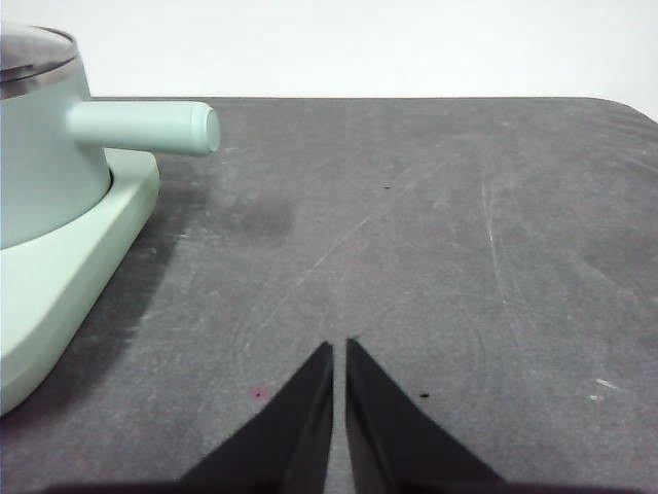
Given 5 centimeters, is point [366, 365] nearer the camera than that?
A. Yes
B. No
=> B
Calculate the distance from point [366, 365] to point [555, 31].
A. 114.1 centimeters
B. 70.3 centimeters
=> B
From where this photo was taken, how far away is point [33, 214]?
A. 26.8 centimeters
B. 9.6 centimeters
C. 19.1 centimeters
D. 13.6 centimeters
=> A
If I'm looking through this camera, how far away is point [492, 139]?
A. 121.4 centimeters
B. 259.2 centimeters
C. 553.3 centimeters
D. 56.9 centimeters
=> D
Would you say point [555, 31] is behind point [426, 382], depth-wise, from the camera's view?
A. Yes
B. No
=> A
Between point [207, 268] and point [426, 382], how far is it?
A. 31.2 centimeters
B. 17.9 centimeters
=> B
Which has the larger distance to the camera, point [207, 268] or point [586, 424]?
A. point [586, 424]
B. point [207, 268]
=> B
